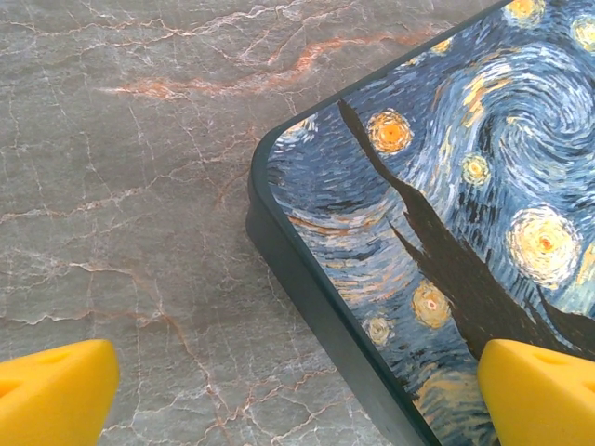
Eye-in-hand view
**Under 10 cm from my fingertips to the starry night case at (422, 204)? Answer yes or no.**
Yes.

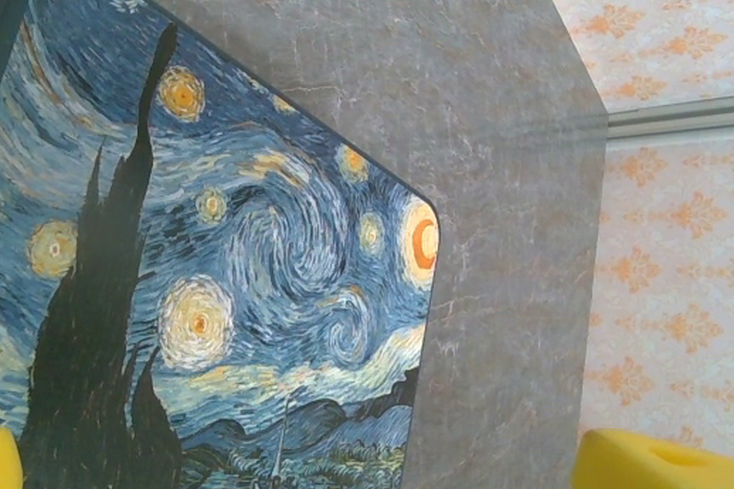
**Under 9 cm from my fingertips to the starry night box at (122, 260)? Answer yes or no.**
Yes.

